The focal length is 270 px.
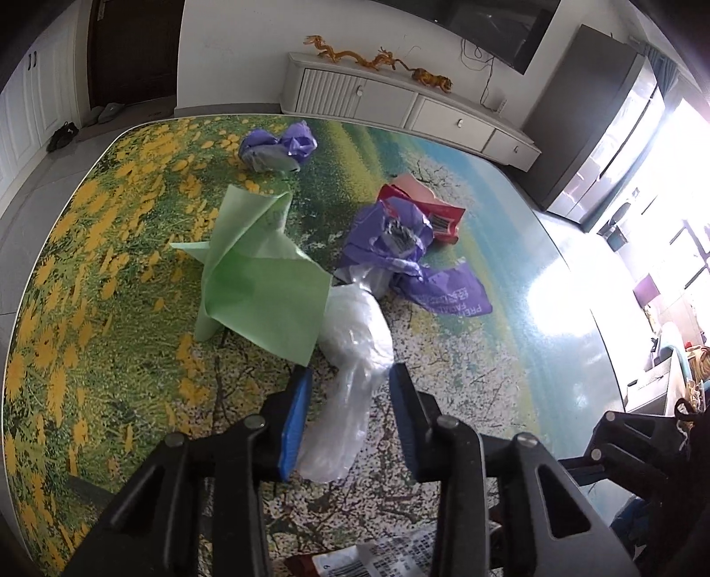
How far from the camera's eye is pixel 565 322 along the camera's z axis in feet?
0.715

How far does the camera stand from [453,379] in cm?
15.0

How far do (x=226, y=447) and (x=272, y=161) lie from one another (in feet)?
0.648

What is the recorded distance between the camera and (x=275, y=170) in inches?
7.90

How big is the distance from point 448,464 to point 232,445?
0.061 m

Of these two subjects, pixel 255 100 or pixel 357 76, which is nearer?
pixel 357 76

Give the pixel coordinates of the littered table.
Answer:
(89, 311)

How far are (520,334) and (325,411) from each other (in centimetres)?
16.8

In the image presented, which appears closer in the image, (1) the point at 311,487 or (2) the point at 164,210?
(1) the point at 311,487

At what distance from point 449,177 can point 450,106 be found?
4.241 ft

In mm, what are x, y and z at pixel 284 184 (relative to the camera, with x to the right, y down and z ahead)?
(-54, -93, 203)

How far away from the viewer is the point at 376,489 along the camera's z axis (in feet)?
0.350

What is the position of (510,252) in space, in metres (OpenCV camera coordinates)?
(0.164, -0.048, 0.244)

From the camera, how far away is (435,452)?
0.224 ft

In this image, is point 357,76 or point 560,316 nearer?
point 560,316

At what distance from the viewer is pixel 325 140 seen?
26.2 centimetres

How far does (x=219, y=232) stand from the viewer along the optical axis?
0.308 ft

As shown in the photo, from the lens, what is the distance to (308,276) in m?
0.113
